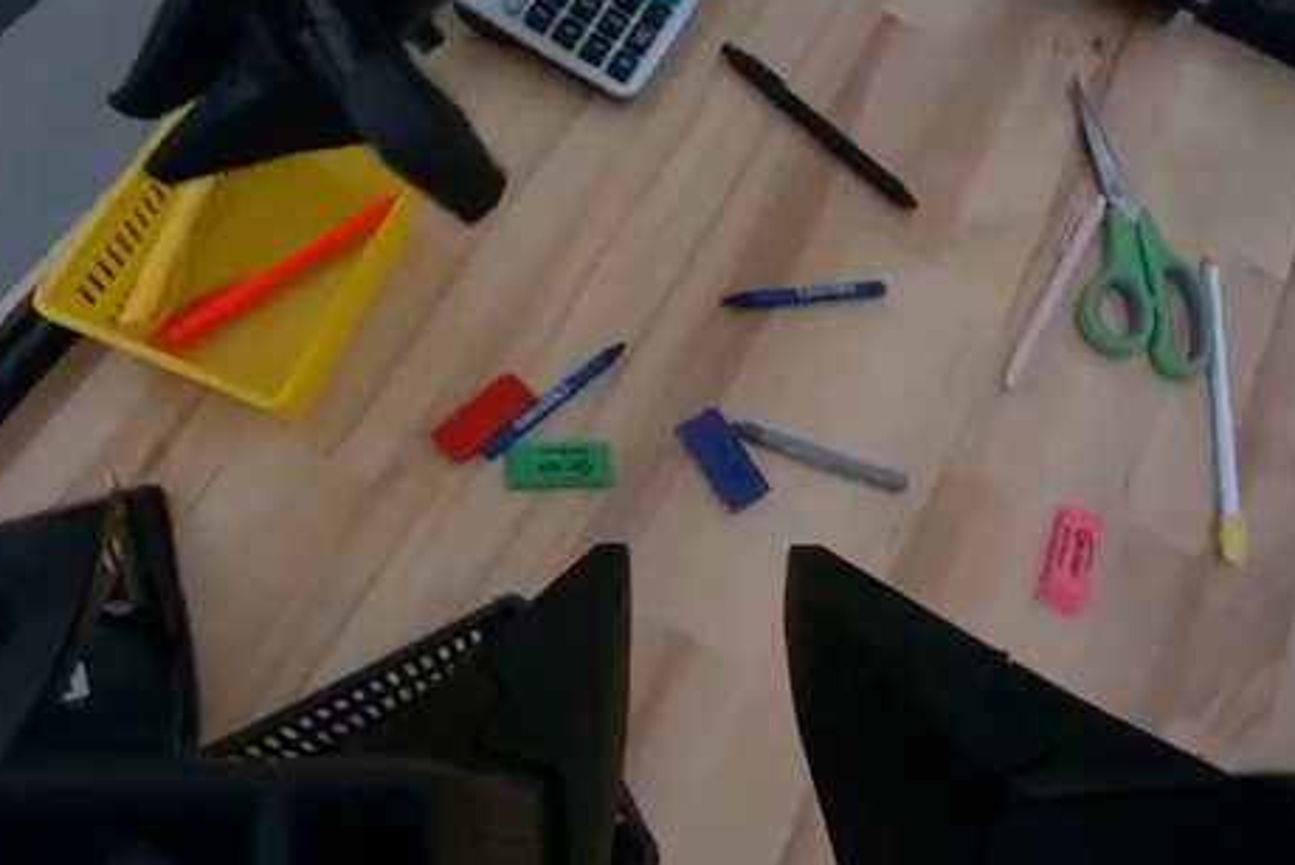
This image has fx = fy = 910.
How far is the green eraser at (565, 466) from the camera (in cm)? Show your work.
Physical span: about 4.9 cm
Edges: (505, 466), (612, 466)
Span in the image = 612 - 505 = 107 px
Distance from the camera = focal length * physical span / span in the image = 910 * 4.9 / 107 = 41.7 cm
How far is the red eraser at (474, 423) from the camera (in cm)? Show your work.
Physical span: about 5.0 cm
Edges: (442, 452), (523, 381)
Span in the image = sqrt((523 - 442)^2 + (452 - 381)^2) = 108 px
Distance from the camera = focal length * physical span / span in the image = 910 * 5.0 / 108 = 42.1 cm
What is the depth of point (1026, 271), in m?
0.497
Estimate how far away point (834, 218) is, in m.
0.494
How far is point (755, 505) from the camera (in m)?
0.429
